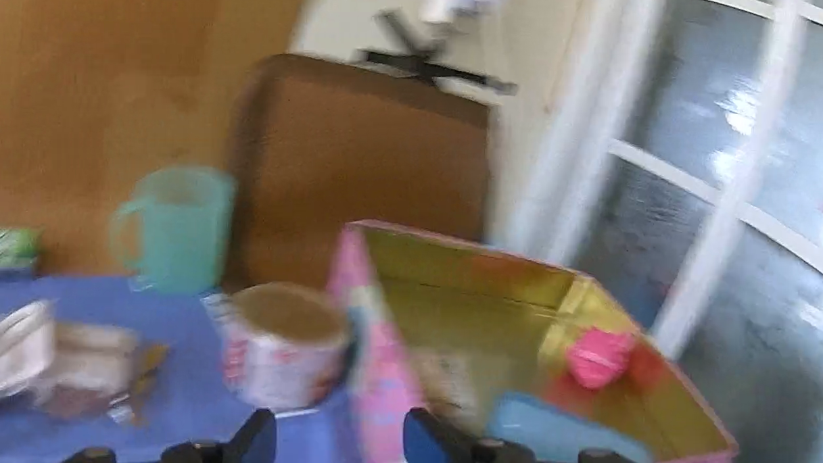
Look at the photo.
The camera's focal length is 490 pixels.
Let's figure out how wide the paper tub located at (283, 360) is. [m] 0.092 meters.
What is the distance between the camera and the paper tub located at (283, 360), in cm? 30.5 centimeters.
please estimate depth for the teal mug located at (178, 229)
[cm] 39.2 centimeters.
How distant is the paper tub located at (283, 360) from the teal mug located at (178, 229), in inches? 6.6 inches.
